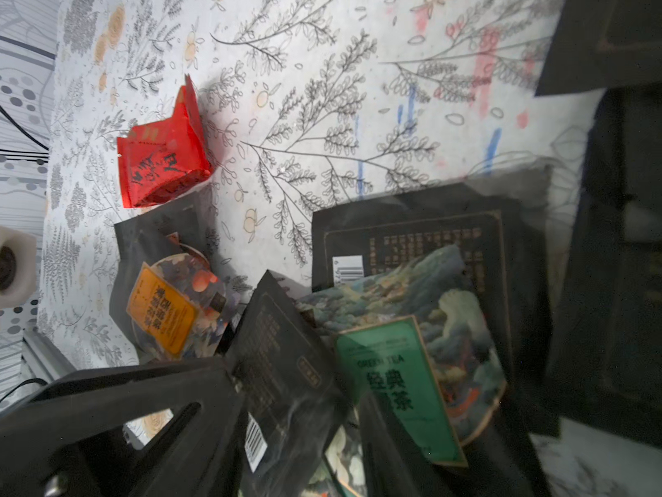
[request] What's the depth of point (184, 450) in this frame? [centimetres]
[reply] 12.0 centimetres, roughly.
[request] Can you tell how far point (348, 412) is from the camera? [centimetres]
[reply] About 11.8 centimetres.
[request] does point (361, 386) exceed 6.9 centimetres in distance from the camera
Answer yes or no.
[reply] yes
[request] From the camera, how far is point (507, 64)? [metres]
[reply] About 0.104 metres from the camera.
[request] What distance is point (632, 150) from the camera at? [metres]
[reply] Around 0.080 metres.
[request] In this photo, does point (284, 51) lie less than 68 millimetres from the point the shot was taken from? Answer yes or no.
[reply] no
